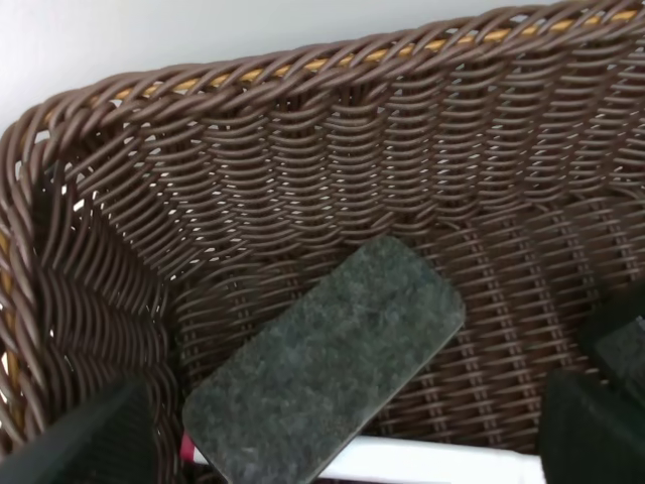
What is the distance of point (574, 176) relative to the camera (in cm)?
35.1

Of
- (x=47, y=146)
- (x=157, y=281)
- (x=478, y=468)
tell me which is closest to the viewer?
(x=47, y=146)

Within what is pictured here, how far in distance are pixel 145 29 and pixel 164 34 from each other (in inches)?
0.41

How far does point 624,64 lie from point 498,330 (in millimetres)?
147

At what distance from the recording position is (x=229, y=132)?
27.1 centimetres

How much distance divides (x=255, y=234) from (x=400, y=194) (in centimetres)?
8.2

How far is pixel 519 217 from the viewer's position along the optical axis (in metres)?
0.356

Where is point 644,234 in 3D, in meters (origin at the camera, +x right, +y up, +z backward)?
(0.185, 0.003, -0.355)

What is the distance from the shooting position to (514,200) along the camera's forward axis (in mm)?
356

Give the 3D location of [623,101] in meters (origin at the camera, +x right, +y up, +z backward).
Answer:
(0.150, 0.069, -0.307)

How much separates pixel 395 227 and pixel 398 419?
105 mm

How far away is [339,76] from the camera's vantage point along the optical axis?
0.825ft

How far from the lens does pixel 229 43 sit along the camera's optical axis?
1.112 ft

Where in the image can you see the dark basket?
(303, 121)

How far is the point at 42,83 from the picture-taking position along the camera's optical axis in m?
0.342

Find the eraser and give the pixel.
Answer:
(328,357)

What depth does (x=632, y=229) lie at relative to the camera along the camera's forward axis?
356 mm

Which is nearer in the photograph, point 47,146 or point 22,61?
point 47,146

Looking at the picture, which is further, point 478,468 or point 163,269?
point 163,269

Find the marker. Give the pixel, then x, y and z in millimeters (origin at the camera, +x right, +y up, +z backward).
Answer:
(433, 467), at (51, -104, -282)
